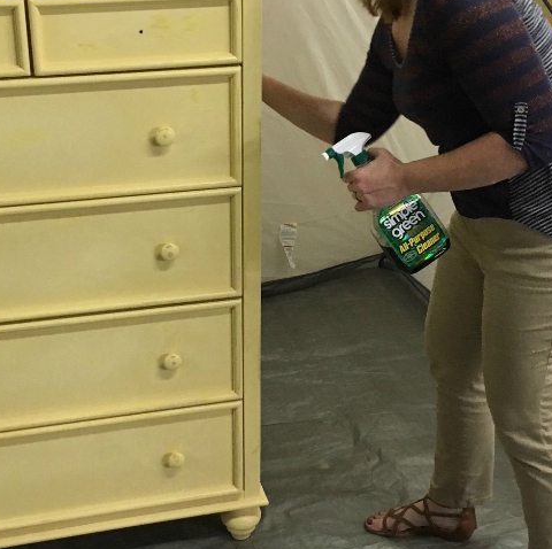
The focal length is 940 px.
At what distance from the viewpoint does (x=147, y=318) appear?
5.24 feet

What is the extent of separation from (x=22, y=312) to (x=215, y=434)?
1.40 ft

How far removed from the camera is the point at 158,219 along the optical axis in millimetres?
1529

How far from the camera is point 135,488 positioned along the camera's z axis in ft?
5.66

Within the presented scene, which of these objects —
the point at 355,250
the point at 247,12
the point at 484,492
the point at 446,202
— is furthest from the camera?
the point at 355,250

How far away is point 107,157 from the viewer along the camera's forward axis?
147 cm

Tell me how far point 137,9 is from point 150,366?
0.61m

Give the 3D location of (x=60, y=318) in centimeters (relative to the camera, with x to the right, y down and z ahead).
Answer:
(-36, 7, 155)

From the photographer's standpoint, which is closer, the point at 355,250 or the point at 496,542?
the point at 496,542

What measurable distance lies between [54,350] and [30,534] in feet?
1.17

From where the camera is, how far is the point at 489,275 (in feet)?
4.73

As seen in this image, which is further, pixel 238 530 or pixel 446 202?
pixel 446 202

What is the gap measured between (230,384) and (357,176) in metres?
0.52

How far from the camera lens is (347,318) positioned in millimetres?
2634

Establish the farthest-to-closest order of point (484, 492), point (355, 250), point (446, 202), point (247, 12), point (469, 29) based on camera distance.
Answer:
point (355, 250) > point (446, 202) > point (484, 492) > point (247, 12) > point (469, 29)

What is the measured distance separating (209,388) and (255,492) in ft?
0.80

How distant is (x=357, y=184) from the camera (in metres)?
1.36

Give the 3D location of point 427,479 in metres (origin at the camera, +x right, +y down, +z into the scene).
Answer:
(0.32, 0.43, 2.01)

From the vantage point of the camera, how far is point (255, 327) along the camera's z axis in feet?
5.45

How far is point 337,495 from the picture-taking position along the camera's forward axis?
1.96m

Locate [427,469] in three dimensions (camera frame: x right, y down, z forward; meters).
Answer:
(0.32, 0.42, 2.04)

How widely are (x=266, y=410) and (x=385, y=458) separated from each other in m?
0.32
